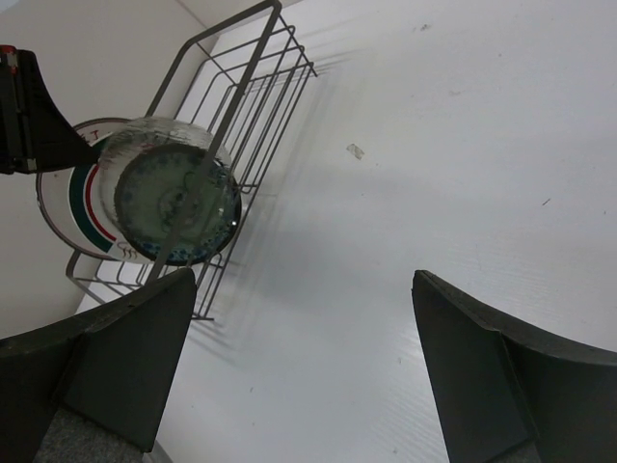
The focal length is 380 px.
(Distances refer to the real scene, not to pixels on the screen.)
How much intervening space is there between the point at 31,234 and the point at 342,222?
0.629 metres

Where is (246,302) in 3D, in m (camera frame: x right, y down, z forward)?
(-0.081, 0.084, 0.434)

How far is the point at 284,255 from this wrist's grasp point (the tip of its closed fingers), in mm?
278

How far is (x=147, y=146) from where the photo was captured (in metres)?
0.450

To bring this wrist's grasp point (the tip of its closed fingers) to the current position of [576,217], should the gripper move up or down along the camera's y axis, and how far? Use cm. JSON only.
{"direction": "up", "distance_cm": 2.7}

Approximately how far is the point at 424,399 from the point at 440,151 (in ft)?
0.700

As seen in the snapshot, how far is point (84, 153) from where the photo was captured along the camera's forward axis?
1.235ft

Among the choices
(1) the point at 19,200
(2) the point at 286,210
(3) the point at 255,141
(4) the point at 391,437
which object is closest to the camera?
(4) the point at 391,437

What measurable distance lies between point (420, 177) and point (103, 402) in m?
0.316

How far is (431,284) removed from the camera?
12.4 cm

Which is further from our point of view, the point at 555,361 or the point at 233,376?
the point at 233,376

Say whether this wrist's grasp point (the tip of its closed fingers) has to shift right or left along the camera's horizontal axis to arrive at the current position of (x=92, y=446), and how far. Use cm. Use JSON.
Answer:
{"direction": "left", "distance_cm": 4.4}

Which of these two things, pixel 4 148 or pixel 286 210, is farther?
pixel 286 210

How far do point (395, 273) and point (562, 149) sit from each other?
159 millimetres

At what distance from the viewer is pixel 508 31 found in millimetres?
357

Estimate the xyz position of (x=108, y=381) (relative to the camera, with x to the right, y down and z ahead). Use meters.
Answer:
(-0.049, 0.036, 0.088)

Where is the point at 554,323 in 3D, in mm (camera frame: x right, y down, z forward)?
(152, 61, 240)

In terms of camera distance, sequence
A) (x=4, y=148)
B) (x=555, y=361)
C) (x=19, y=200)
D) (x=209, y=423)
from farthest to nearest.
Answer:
(x=19, y=200)
(x=209, y=423)
(x=4, y=148)
(x=555, y=361)

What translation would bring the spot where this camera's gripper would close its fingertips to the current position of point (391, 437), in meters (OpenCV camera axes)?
(0.060, 0.133, 0.124)

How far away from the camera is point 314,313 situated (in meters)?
0.365

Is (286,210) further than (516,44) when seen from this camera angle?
Yes

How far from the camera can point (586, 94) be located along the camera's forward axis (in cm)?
28.6

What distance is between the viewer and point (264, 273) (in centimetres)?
43.4

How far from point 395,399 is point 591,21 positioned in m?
0.343

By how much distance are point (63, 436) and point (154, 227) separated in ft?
1.352

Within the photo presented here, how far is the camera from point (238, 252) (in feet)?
1.582

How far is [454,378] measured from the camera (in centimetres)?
10.3
